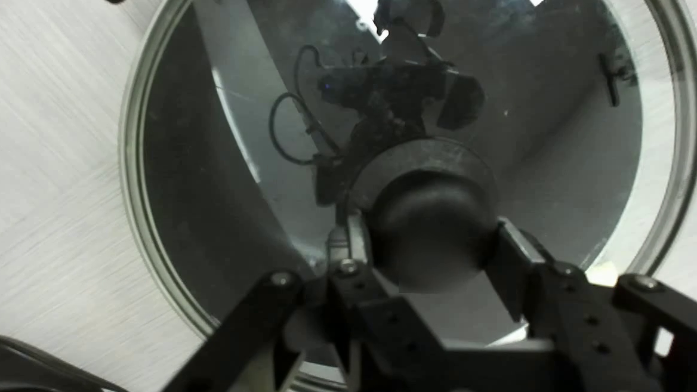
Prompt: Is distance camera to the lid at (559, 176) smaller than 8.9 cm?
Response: no

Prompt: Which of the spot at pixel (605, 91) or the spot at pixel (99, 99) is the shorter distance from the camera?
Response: The spot at pixel (605, 91), by the look of it.

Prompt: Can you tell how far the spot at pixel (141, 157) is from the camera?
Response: It's 19.8 cm away.

